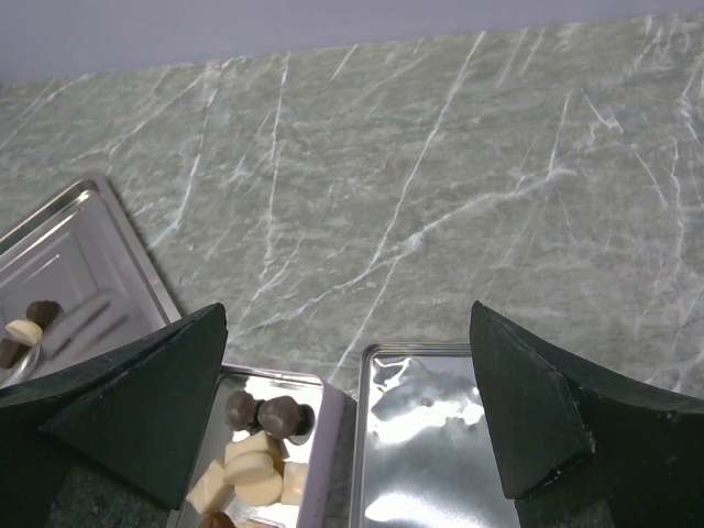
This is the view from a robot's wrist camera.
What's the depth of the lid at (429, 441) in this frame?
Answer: Roughly 31 centimeters
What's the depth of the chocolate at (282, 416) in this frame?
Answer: Roughly 31 centimeters
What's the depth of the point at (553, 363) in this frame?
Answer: Roughly 9 centimeters
